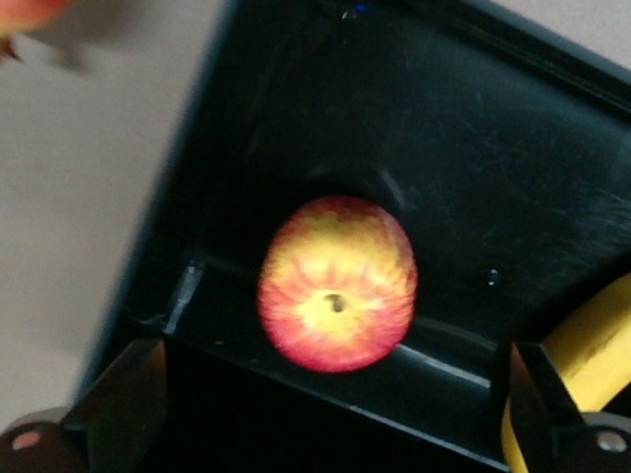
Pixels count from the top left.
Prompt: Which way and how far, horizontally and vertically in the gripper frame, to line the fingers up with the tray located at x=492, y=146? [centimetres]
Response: 6.9 cm right / 5.3 cm up.

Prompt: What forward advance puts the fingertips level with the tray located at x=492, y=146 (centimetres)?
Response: 13.6 cm.

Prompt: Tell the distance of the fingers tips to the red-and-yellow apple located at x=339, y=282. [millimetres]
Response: 79 mm.

